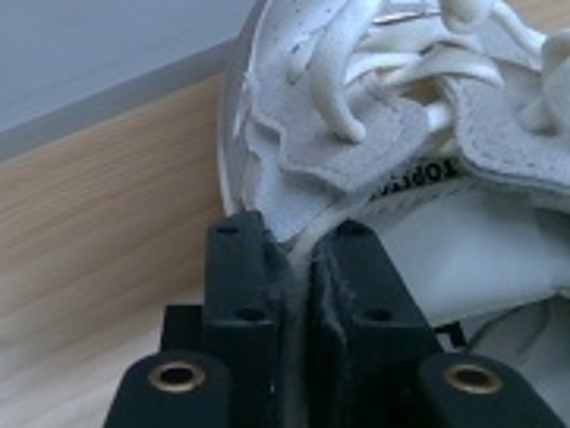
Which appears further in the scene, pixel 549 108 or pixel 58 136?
pixel 58 136

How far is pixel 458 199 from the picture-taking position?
115 mm

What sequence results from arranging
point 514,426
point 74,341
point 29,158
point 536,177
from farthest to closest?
point 29,158 > point 74,341 > point 536,177 > point 514,426

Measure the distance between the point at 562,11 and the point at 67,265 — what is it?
0.628 feet

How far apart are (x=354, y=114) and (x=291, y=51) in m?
0.02

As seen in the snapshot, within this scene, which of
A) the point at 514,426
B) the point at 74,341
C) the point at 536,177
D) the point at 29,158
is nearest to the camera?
the point at 514,426

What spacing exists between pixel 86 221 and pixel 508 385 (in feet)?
0.48

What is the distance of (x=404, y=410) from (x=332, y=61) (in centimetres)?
6.3

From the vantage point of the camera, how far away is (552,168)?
108mm

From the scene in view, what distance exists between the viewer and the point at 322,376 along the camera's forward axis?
0.09 m

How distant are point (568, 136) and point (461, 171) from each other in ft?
0.06

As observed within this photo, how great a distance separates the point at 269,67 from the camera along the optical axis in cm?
13.0

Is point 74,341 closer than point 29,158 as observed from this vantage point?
Yes

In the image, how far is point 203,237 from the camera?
0.20 meters

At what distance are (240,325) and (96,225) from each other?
127 millimetres

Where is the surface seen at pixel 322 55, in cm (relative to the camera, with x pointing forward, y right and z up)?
(12.0, 0.6, 2.7)

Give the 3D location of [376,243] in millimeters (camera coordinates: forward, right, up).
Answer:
(99, 13, -4)

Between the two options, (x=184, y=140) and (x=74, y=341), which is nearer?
(x=74, y=341)

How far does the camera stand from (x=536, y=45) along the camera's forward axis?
0.440ft

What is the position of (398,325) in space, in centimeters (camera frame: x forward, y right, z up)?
(8.0, 1.3, -1.3)

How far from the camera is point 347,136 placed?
11.5 cm

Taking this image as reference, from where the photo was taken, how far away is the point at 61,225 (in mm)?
194

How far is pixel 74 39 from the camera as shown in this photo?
0.712 feet
